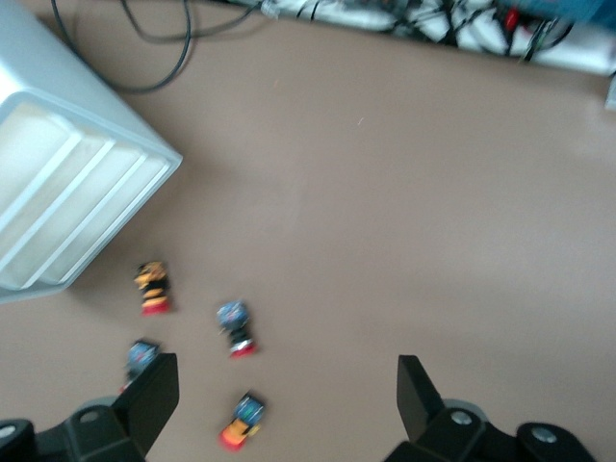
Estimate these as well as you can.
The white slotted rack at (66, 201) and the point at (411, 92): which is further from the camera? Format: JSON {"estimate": "point at (411, 92)"}
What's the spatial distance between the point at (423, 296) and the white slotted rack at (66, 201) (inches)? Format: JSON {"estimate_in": 19.0}
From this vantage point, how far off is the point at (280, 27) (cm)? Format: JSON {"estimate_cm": 56.2}
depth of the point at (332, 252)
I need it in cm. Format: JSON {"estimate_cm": 55.2}
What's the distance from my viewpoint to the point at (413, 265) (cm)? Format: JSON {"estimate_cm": 54.0}
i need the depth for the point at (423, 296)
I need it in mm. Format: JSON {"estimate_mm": 538}
